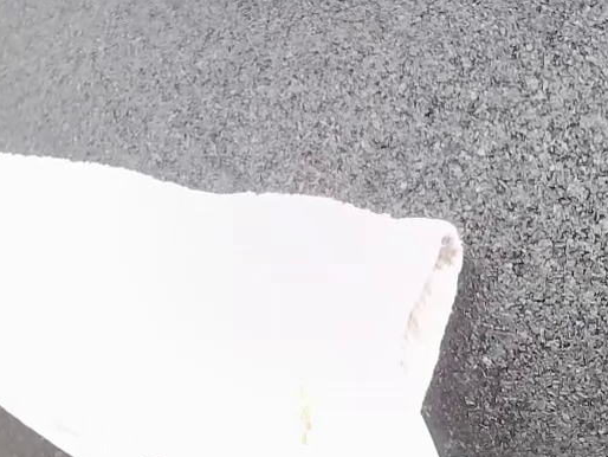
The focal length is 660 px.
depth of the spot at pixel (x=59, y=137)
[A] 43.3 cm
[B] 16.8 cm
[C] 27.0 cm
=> C
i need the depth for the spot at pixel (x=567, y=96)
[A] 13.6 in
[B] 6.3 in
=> B
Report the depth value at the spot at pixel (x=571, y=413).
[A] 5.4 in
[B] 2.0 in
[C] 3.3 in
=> A
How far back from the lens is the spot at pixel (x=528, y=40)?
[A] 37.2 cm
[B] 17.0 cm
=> B
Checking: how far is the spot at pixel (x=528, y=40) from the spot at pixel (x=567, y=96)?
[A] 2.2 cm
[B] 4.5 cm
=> A
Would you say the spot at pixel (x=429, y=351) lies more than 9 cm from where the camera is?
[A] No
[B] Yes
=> B
